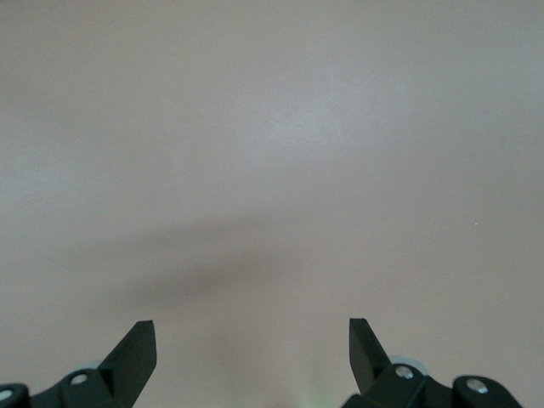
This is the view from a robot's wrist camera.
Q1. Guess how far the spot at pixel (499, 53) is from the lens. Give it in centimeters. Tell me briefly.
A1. Roughly 61.6 cm.

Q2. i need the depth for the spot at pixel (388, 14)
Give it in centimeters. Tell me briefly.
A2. I'd say 60.6 cm.

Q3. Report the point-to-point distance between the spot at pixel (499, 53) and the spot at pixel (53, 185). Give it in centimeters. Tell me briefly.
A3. It comes to 89.1 cm.

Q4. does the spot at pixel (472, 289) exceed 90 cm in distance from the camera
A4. no

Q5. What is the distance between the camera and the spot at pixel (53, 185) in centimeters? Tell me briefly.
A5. Depth: 63.5 cm.

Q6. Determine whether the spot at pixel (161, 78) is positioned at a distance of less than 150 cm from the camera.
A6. yes

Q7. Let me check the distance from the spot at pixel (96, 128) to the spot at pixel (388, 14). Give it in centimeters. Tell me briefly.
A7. Looks like 59.1 cm.

